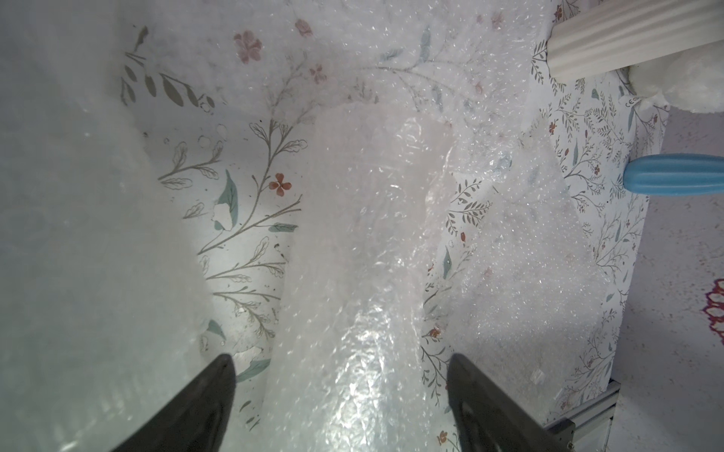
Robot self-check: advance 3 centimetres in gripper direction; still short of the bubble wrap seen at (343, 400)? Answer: no
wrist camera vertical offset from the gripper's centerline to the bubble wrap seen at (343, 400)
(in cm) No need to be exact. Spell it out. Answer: down: four centimetres
